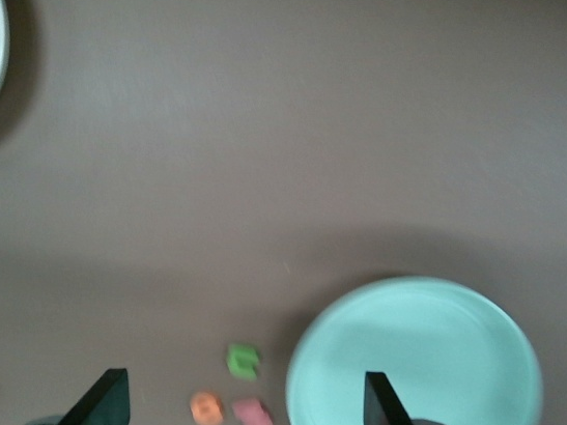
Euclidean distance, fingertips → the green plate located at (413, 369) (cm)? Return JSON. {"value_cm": 22}
